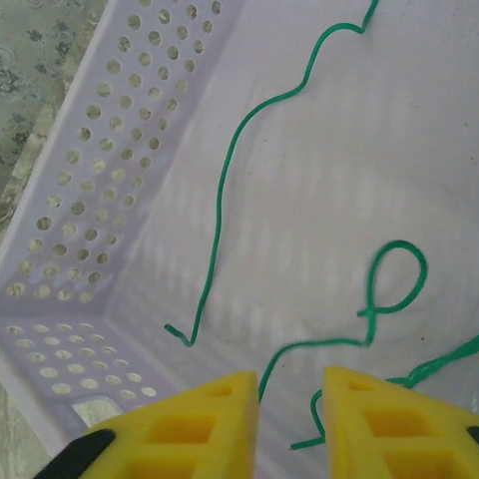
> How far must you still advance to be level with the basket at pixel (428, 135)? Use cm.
13.2 centimetres.
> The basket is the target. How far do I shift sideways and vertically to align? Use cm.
7.2 centimetres right / 3.6 centimetres up.
